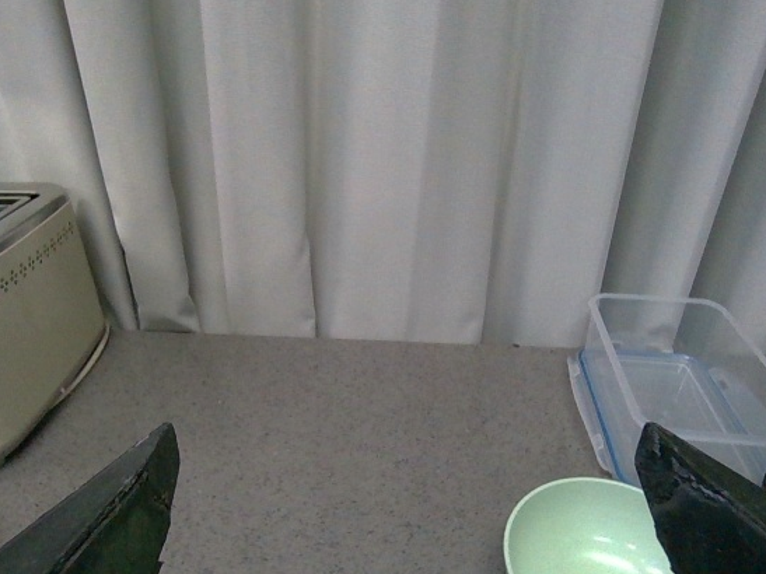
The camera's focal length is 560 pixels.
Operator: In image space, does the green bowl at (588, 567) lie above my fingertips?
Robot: no
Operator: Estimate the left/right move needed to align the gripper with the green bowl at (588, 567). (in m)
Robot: right 0.158 m
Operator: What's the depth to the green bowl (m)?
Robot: 0.388 m
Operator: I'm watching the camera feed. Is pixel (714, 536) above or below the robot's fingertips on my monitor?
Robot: below
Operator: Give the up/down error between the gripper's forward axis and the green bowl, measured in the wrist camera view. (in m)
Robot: down 0.280 m
